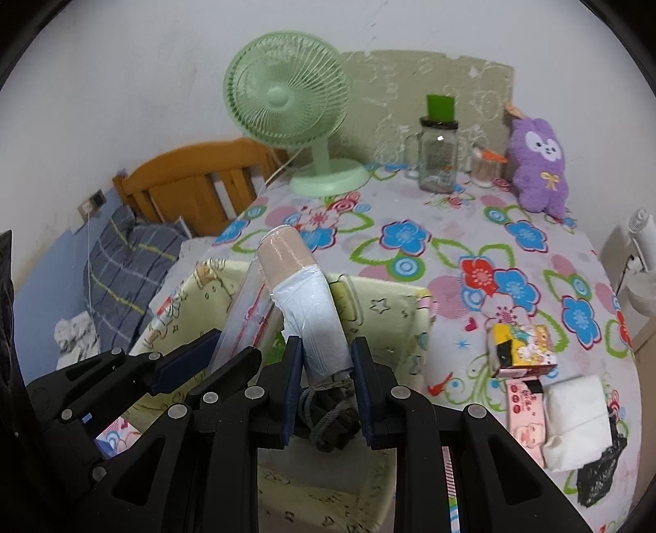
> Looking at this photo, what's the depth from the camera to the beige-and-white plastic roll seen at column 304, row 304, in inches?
About 5.0 in.
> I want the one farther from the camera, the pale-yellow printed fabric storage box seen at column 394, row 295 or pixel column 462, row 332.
Pixel column 462, row 332.
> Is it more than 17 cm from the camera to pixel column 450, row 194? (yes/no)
Yes.
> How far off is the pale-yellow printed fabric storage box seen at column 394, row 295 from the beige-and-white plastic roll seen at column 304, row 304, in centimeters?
About 6.7 cm.
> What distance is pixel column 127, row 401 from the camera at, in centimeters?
About 8.7 cm.
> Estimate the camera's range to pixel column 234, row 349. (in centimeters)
About 14.0 cm.
